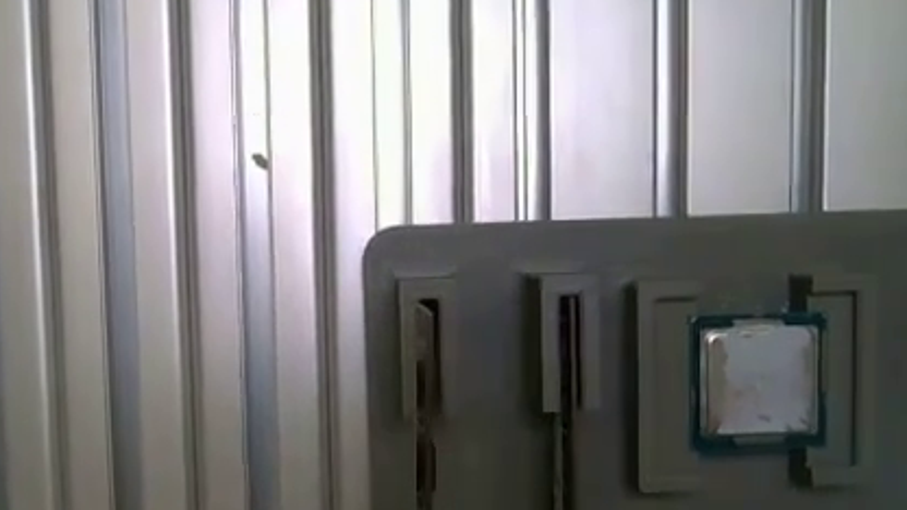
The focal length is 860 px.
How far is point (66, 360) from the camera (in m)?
0.250
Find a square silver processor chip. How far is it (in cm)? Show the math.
Position in the image: (759, 362)
Opposite edges: (698, 380), (818, 380)
Size in pixels = 818 − 698 = 120 px
True size ≈ 3.2 cm
Depth = focal length × true size ÷ size in pixels = 860 × 3.2 ÷ 120 = 22.9 cm
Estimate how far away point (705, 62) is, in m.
0.241
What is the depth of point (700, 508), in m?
0.242
